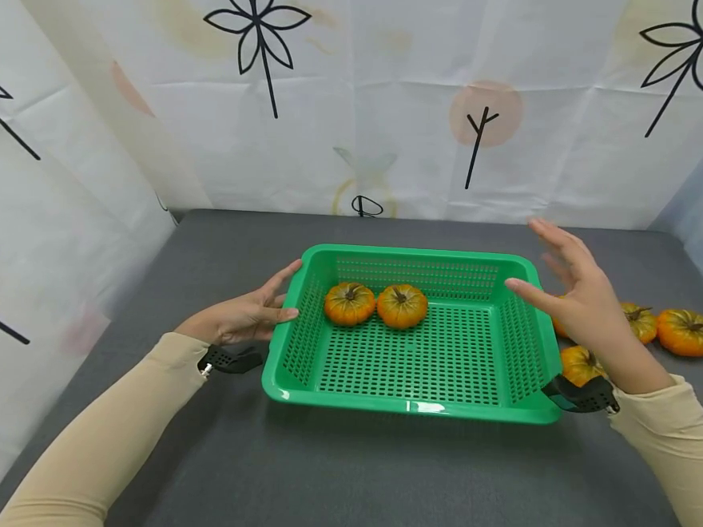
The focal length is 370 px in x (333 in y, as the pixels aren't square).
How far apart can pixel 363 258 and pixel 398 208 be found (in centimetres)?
19.8

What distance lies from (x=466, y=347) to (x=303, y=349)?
242mm

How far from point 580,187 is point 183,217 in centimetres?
79.2

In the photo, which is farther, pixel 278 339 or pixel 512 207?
pixel 512 207

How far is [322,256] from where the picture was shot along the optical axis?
0.584 metres

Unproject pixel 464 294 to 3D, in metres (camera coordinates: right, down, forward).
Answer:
(0.186, 0.057, 0.604)

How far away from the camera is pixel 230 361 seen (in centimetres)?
44.0

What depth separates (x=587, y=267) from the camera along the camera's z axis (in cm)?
32.0

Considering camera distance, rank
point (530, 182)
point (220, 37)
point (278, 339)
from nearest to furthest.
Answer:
1. point (278, 339)
2. point (220, 37)
3. point (530, 182)

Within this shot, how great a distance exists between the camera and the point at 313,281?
571 millimetres

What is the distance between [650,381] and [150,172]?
0.819 meters

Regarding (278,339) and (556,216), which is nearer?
(278,339)

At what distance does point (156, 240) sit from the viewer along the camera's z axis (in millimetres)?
773

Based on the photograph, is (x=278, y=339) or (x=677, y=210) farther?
(x=677, y=210)

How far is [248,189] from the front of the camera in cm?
74.5

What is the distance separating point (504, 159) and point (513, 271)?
0.774 ft

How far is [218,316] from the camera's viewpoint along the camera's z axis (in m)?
0.455

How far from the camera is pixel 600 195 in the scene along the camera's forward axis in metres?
0.644

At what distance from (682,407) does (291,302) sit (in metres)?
0.428

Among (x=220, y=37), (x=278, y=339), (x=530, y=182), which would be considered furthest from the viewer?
(x=530, y=182)

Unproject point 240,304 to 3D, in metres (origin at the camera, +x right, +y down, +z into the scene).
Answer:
(-0.136, 0.057, 0.473)

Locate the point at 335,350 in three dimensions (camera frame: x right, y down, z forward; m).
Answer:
(-0.024, 0.147, 0.570)

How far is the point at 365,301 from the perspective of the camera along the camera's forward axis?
57.4 centimetres
